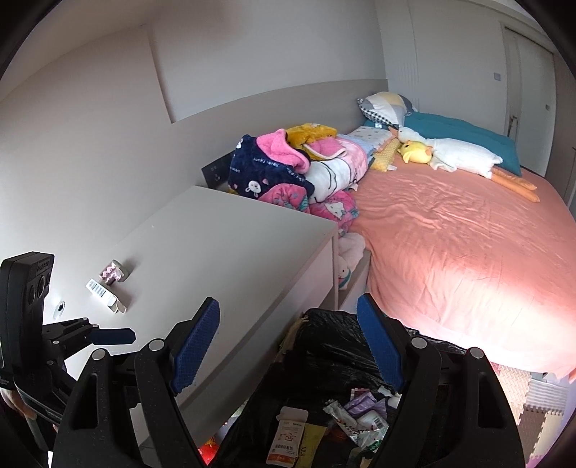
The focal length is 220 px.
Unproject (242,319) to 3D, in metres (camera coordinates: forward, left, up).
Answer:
(0.285, 0.062, -0.105)

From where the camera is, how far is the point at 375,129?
139.5 cm

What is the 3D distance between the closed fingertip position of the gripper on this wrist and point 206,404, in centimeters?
24.4

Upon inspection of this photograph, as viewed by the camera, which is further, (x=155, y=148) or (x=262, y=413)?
(x=155, y=148)

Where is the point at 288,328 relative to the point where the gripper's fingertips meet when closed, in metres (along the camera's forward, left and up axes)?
(0.237, -0.001, -0.113)

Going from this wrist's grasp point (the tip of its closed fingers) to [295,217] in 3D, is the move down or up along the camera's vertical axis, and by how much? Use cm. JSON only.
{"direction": "up", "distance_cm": 8.4}

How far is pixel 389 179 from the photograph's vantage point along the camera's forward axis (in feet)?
3.35

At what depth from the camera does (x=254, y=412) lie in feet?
0.89

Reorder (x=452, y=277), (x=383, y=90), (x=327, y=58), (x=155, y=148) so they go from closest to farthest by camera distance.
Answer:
(x=155, y=148) < (x=452, y=277) < (x=327, y=58) < (x=383, y=90)

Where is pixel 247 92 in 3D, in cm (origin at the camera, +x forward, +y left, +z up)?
(68.6, 15.4, 56.5)

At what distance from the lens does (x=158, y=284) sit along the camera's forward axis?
1.169ft

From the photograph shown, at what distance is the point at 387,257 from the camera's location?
72.9cm

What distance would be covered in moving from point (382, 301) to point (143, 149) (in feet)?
3.33

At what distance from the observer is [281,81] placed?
0.79m

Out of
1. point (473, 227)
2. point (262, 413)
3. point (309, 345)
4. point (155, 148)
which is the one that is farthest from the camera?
point (473, 227)

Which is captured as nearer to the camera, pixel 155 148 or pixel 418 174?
pixel 155 148

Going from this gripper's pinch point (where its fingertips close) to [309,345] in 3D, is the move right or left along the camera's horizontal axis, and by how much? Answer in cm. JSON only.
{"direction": "right", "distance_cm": 4.1}

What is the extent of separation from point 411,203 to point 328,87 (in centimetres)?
83.7

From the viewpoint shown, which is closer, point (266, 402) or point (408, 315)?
point (266, 402)

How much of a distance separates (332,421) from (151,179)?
772mm

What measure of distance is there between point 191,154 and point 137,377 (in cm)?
69.7

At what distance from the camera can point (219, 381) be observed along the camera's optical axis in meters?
0.24

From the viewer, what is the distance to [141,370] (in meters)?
0.06

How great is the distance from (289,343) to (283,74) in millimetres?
1022

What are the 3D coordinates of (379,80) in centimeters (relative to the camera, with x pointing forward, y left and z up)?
(169.7, -95.1, 169.0)

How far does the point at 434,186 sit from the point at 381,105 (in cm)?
89.6

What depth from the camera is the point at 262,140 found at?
62.8 cm
